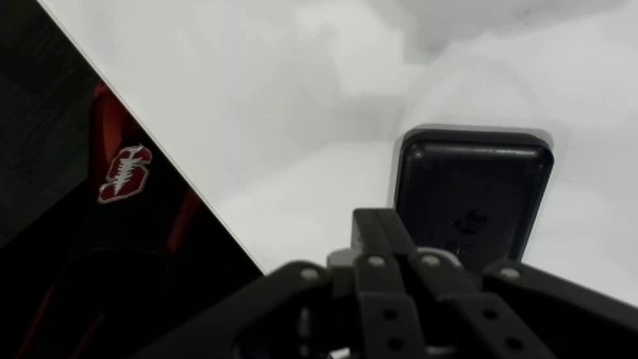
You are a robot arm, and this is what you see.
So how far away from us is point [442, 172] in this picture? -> 11.3 inches
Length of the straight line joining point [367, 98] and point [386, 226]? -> 5.8 inches
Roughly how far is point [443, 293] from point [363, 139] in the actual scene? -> 7.7 inches
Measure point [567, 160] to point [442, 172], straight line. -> 3.0 inches
